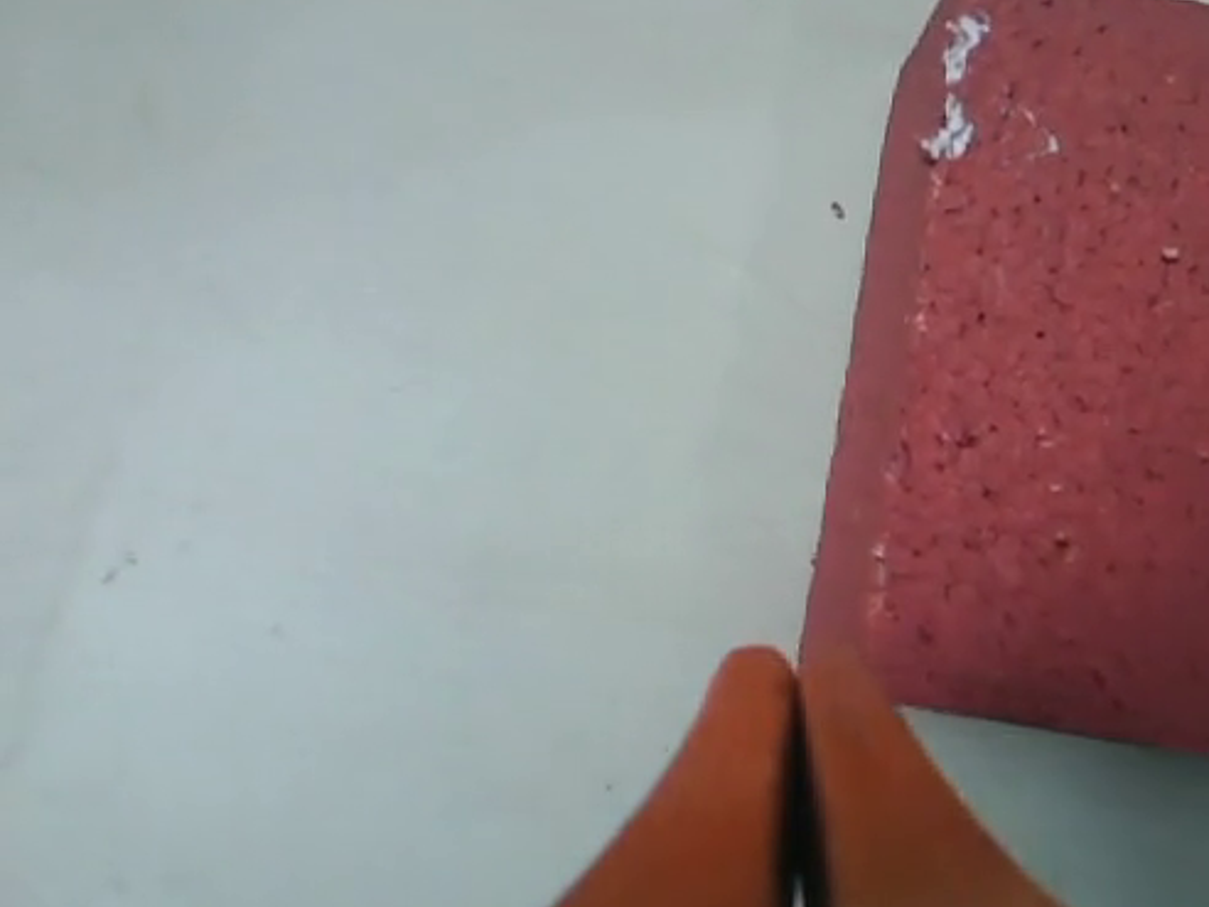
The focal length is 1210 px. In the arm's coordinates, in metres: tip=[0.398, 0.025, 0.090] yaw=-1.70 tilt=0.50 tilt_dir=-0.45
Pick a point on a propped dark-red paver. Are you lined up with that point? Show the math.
Propped dark-red paver: at (1205, 463)
Spot straight below the gripper: (695, 662)
Offset right in the picture ≈ 0.073 m
Offset up in the picture ≈ 0.034 m
Picture right, in the arm's axes = (cos(yaw), sin(yaw)) = (cos(-1.70), sin(-1.70)) = (-0.129, -0.992)
Picture up, in the arm's axes = (-sin(yaw), cos(yaw)) = (0.992, -0.129)
Move = offset right × picture right + offset up × picture up = 0.073 × (-0.129, -0.992) + 0.034 × (0.992, -0.129) = (0.024, -0.077) m
Target = tip + move = (0.398, 0.025) + (0.024, -0.077) = (0.422, -0.052) m
Distance to move = √(0.024² + (-0.077)²) = 0.081 m
Lined up (within 0.02 m)? 0.081 ≥ 0.02, so no
